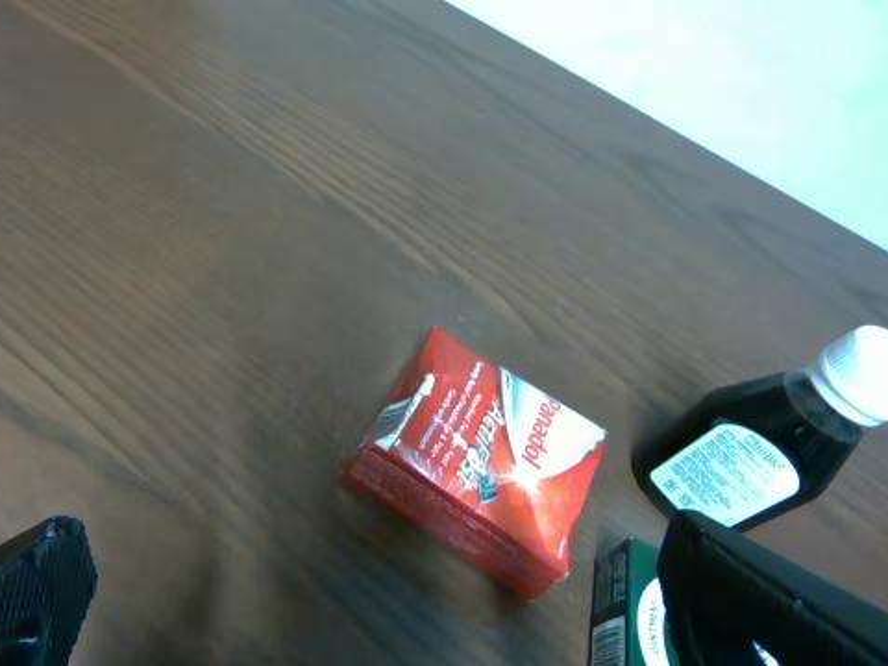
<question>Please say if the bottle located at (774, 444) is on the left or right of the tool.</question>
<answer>Right</answer>
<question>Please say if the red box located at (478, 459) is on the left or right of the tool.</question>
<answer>Right</answer>
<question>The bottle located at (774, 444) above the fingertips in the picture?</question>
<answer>Yes</answer>
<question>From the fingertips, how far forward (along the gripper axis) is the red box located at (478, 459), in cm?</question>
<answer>10.5 centimeters</answer>
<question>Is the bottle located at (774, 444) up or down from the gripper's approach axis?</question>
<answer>Down</answer>
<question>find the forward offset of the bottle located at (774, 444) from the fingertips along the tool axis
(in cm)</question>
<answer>11.1 centimeters</answer>
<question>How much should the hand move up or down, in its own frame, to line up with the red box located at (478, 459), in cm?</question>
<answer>Down by 6.5 centimeters</answer>
